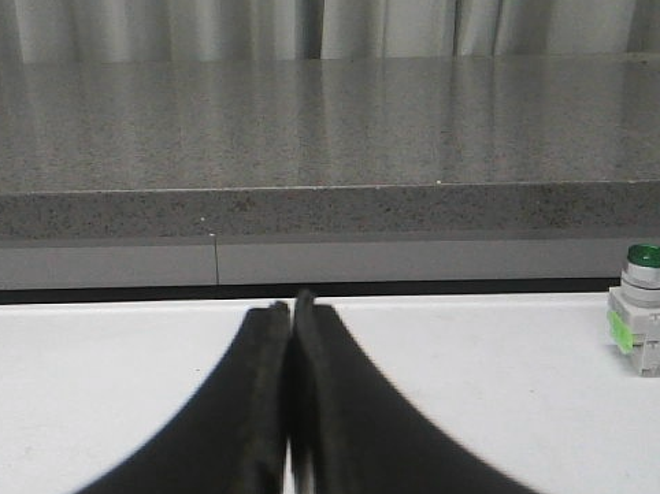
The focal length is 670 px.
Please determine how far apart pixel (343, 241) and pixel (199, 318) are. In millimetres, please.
127 mm.
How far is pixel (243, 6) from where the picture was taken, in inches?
43.1 in.
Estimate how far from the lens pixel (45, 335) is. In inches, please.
19.5 in.
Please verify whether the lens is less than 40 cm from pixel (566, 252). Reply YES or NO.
NO.
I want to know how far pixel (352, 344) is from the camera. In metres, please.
0.105 m.
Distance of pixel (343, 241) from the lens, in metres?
0.535 m.
